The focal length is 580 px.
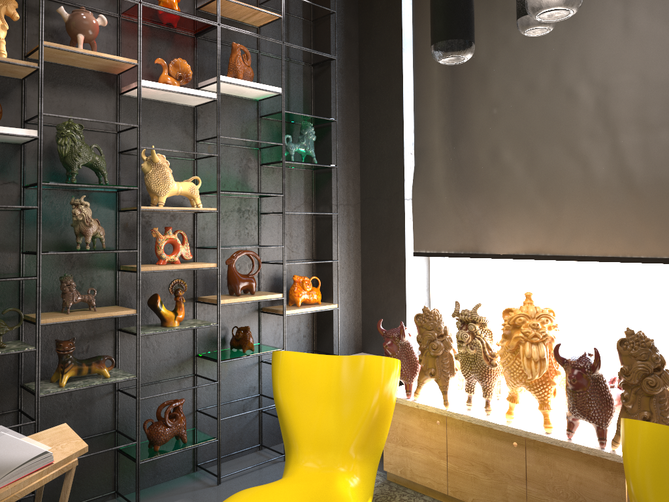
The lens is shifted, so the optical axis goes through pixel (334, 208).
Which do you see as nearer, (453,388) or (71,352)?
(71,352)

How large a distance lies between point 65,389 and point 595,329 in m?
2.92

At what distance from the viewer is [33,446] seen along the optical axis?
231cm

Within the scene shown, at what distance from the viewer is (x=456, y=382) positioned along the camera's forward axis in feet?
11.6

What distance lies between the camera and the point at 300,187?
426 cm

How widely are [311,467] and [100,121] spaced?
2.00 meters

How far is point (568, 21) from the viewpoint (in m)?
3.29

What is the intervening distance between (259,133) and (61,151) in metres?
1.41

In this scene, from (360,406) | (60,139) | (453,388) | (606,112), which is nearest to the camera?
(360,406)

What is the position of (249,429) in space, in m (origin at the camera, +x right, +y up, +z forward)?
(-0.57, -1.47, 3.87)

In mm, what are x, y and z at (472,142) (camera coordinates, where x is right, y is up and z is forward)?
(880, 424, 3697)

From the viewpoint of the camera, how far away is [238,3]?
11.8ft

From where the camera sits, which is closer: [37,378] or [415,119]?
[37,378]

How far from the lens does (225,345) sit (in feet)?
12.4

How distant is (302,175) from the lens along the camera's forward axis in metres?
4.27

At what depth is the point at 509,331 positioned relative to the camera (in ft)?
9.05

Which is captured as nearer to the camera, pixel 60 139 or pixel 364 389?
pixel 364 389

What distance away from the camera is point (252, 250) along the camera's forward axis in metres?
3.94

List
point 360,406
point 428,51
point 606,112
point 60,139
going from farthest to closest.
point 428,51
point 606,112
point 60,139
point 360,406

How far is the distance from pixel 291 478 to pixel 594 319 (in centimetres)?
201

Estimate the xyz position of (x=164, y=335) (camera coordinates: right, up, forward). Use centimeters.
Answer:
(-102, -76, 347)

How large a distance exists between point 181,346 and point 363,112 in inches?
84.6

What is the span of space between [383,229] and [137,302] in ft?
6.13
